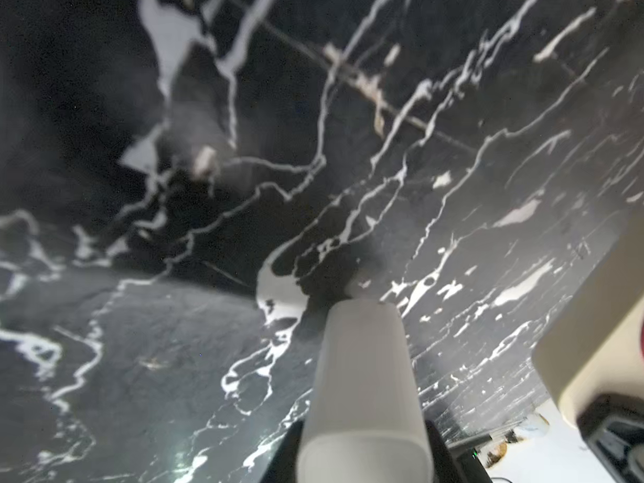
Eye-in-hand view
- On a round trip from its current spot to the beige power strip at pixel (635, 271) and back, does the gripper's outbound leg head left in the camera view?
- No.
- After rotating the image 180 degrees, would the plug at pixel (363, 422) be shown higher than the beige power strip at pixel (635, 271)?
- Yes.
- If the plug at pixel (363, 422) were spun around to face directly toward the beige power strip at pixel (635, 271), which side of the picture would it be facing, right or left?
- Right.
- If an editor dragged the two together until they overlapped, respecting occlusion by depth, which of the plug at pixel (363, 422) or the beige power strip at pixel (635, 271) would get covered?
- The beige power strip.
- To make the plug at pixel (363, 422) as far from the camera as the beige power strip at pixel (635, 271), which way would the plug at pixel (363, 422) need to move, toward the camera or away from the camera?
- Away from the camera.
